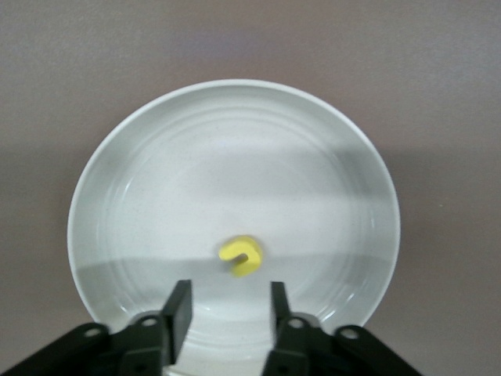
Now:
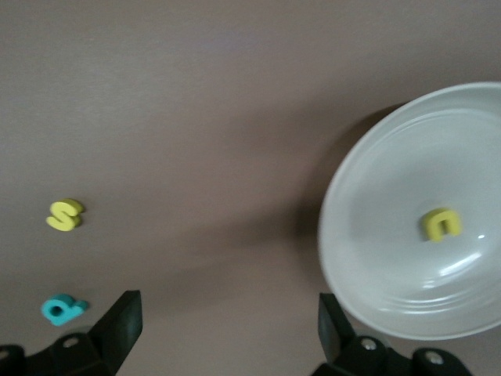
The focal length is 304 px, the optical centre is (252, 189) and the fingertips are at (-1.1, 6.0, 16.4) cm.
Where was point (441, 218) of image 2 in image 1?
[243, 249]
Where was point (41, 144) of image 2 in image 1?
out of view
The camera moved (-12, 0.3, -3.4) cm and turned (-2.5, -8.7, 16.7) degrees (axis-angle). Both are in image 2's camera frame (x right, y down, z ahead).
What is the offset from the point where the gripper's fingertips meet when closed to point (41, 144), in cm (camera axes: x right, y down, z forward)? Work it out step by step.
Match in image 1: out of view, so can't triangulate
Depth by eye ≈ 22.3 cm
Right of the camera ≈ -15.7 cm
Down from the camera ≈ -3.3 cm
Offset = (right, down, depth) − fingertips = (-15.7, -3.3, 22.3) − (-1.1, 6.0, 16.4) = (-14.6, -9.3, 5.9) cm
Between the fingers? no
